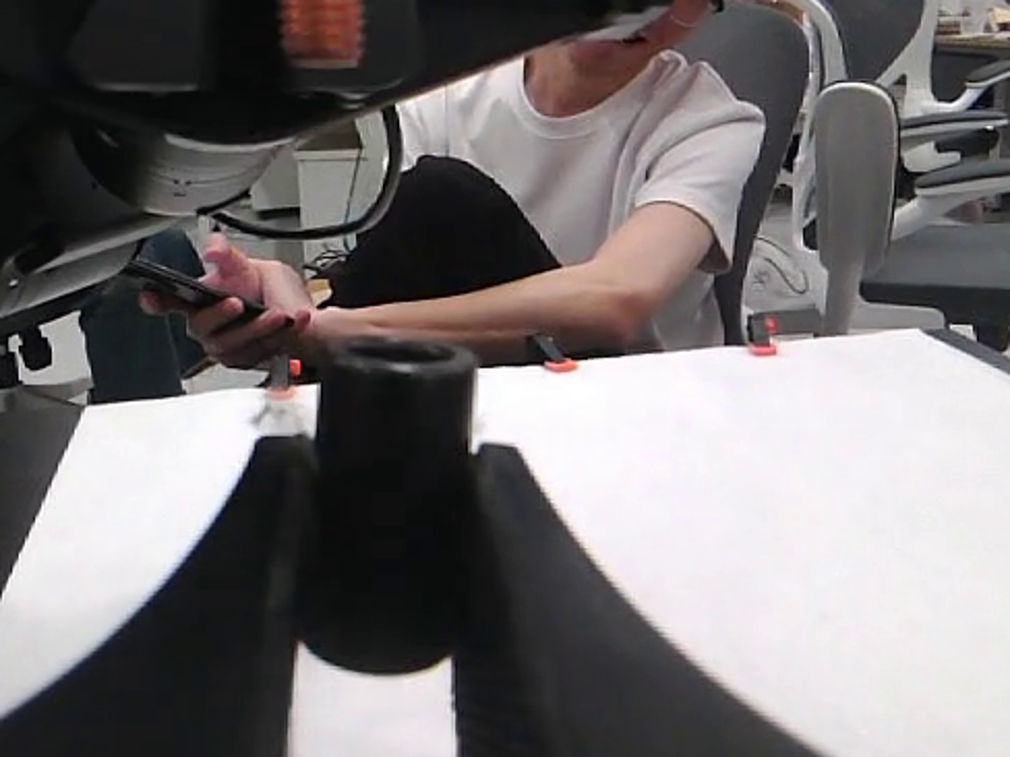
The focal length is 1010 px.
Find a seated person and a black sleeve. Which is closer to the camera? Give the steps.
Seated person: pixel (590, 189), depth ≈ 95.6 cm
Black sleeve: pixel (383, 493), depth ≈ 10.1 cm
Depths: 10.1 < 95.6
Closer: black sleeve
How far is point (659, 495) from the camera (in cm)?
52.6
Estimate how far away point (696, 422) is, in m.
0.609
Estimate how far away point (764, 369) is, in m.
0.687
